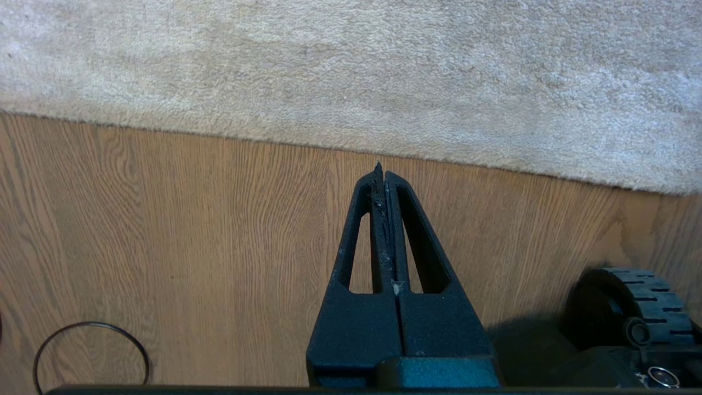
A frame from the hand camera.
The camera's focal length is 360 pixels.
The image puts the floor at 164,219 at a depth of 513 mm.
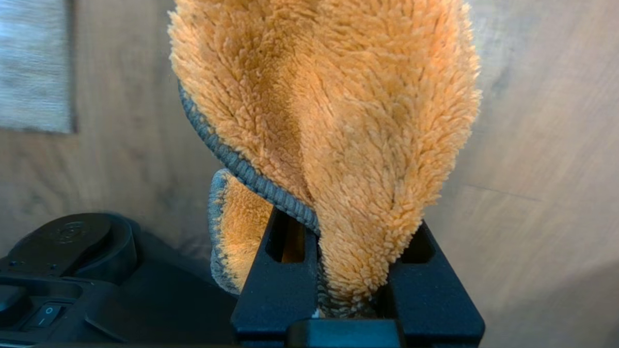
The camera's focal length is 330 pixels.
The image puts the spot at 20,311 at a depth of 331 mm.
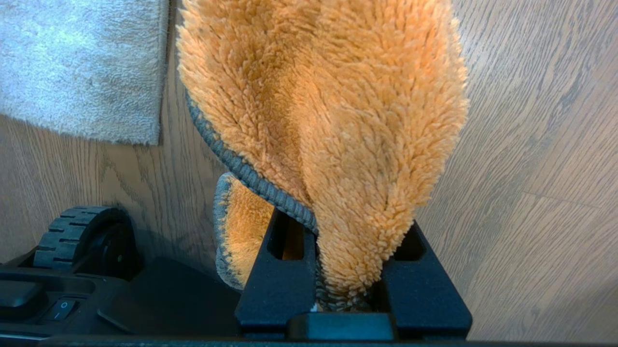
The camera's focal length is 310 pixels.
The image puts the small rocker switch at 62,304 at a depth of 365 mm.
